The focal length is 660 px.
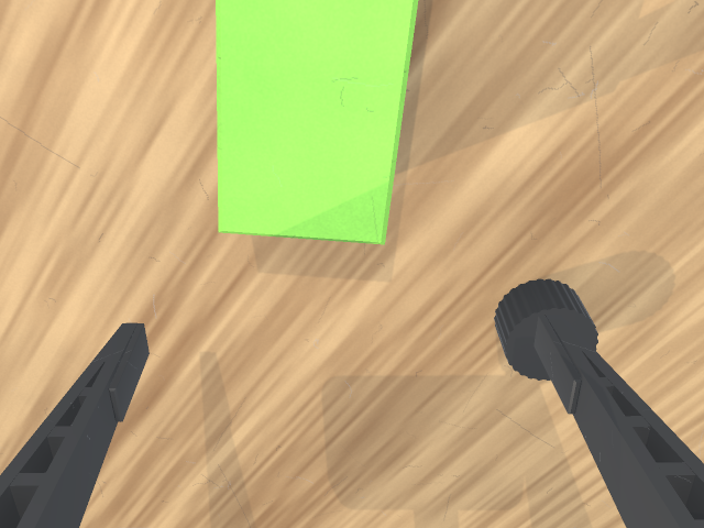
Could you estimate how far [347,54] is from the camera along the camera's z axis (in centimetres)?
14.8

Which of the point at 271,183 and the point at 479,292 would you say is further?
the point at 479,292

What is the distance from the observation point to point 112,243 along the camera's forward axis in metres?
0.220

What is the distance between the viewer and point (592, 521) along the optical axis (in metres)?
0.295

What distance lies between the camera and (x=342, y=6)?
5.61 inches

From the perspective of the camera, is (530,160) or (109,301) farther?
(109,301)

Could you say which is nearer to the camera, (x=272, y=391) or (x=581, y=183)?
(x=581, y=183)

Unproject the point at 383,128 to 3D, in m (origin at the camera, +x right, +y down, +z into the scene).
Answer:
(0.007, -0.032, 0.157)

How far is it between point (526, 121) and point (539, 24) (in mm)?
28

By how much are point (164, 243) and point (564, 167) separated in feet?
0.435

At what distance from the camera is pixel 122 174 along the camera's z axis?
207 millimetres

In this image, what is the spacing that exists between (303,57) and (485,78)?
69mm

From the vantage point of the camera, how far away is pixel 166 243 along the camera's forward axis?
22.0cm

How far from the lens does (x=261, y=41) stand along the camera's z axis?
0.146m

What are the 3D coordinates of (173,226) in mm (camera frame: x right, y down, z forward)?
(-60, -13, 217)

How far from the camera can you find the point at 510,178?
0.691 ft
